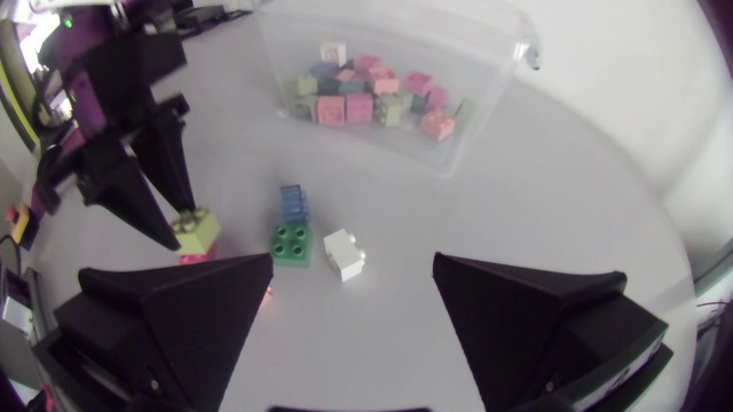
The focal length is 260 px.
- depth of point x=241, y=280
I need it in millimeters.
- 75mm.
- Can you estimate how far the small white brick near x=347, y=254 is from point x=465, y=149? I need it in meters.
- 0.148m.
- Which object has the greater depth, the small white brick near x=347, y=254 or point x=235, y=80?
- Point x=235, y=80.
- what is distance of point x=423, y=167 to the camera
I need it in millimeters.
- 291mm.
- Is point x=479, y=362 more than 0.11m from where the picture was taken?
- No.
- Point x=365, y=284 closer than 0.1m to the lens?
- No.
